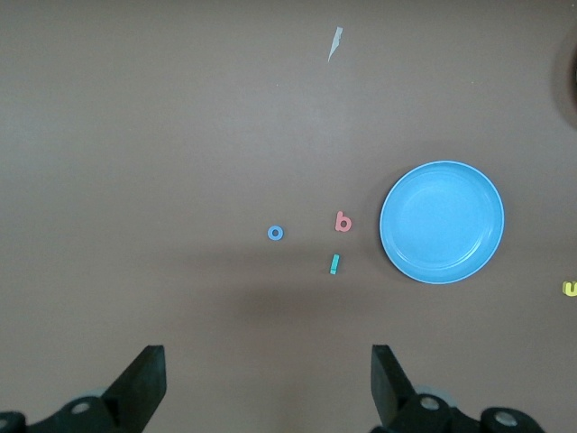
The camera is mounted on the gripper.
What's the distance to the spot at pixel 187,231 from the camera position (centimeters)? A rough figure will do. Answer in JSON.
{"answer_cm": 59}
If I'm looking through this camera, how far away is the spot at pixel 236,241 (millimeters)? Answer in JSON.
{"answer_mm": 587}
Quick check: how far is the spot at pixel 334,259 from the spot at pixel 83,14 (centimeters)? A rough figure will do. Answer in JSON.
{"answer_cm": 56}
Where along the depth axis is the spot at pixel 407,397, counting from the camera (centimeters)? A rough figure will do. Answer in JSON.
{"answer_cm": 11}
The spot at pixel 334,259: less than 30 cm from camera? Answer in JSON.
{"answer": false}
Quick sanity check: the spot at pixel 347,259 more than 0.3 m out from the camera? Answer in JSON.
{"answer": true}
